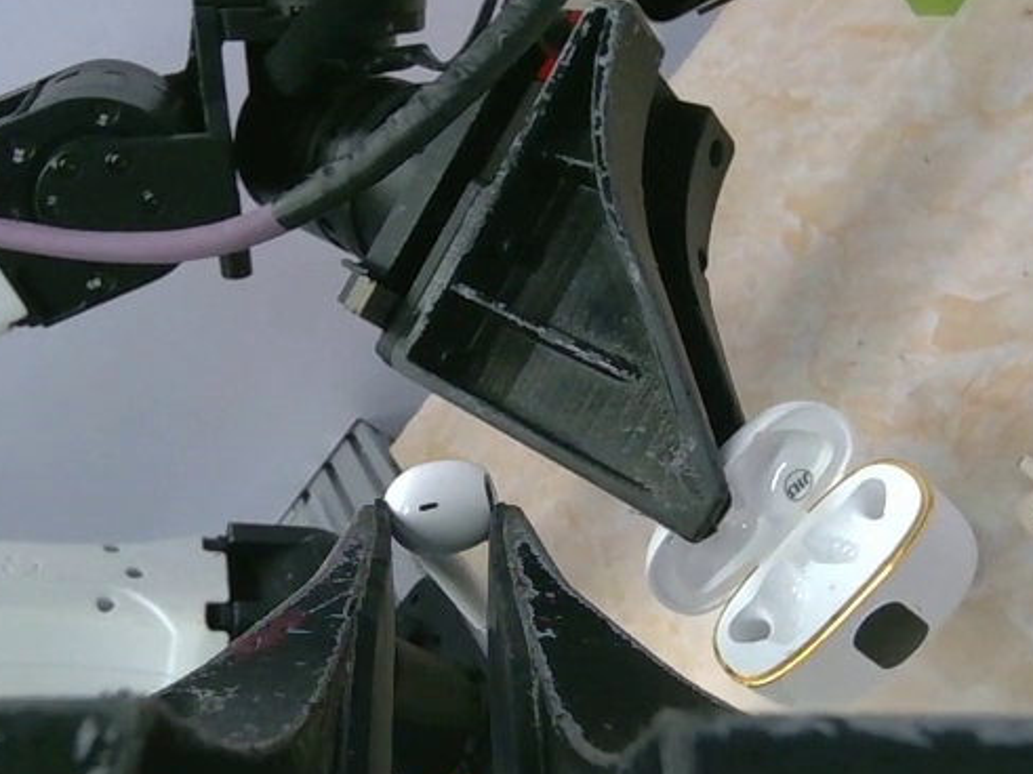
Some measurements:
A gripper closing on the earbud at pixel (x=438, y=495) needs an opening of about 16 mm.
In reality, the charging case at pixel (x=829, y=568) is 47 mm wide.
The direct distance between the charging case at pixel (x=829, y=568) and the earbud at pixel (x=438, y=495) works out to 82 mm.
